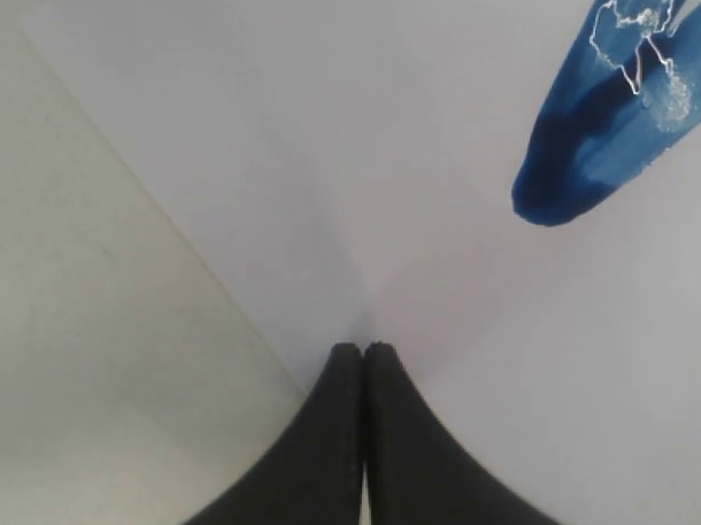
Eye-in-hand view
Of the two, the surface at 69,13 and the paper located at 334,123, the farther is the paper located at 334,123.
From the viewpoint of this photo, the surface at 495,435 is 0.148 m away.
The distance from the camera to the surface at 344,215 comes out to 0.124 m.
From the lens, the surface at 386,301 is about 0.131 m away.
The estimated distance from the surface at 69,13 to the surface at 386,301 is 0.085 m.
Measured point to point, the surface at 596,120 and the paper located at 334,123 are 0.072 m apart.
